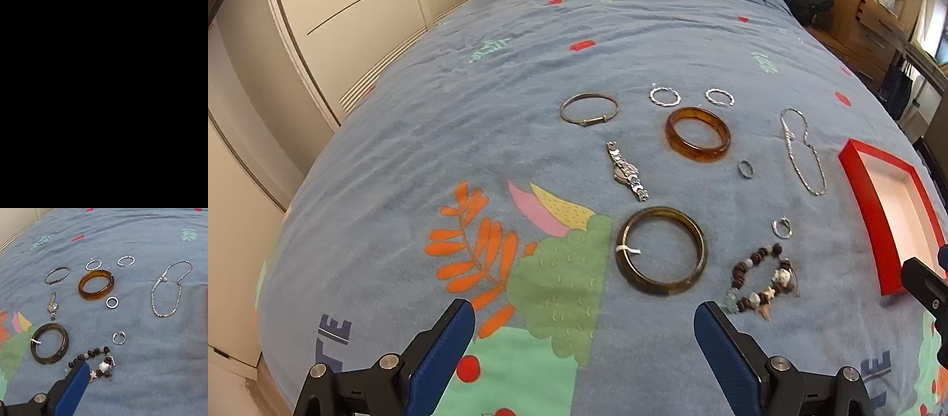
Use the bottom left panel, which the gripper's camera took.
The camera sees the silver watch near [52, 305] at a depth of 14 in.
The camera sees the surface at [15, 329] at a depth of 13 in.
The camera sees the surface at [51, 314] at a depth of 13 in.
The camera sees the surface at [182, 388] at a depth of 7 in.
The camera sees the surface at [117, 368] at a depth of 9 in.
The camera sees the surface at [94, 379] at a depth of 9 in.
